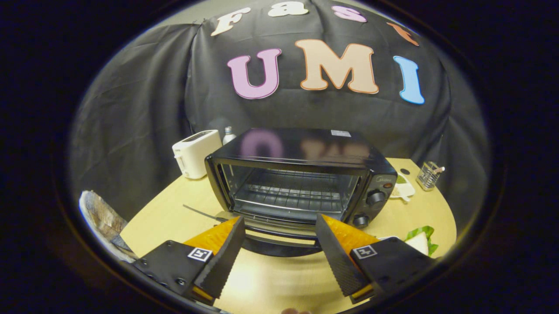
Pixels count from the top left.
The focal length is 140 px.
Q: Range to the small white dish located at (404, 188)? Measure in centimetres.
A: 35.8cm
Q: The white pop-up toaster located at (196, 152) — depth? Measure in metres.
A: 0.460m
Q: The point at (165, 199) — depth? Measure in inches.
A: 15.5in
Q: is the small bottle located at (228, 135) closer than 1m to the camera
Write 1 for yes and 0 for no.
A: 1
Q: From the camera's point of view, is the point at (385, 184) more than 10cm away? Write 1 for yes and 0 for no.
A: 1
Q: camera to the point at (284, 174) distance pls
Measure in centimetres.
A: 44.3cm
